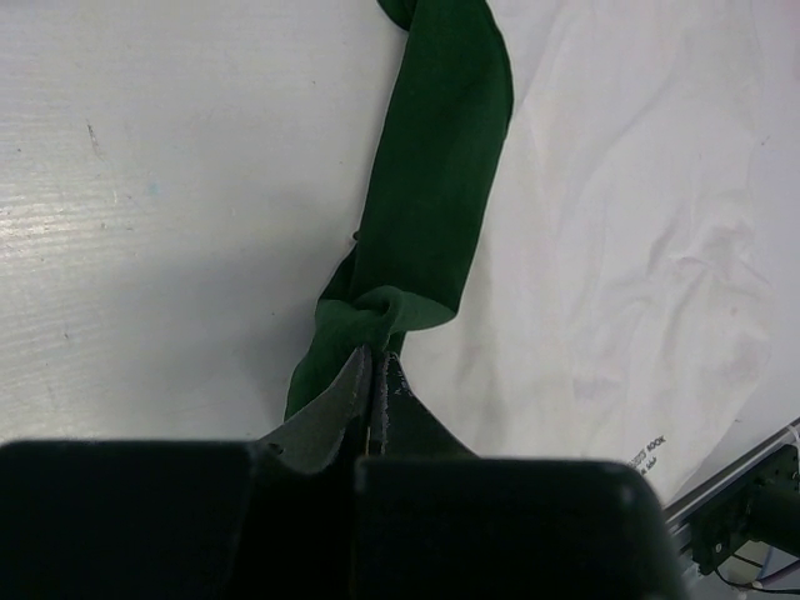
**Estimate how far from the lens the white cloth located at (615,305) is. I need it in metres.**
0.413

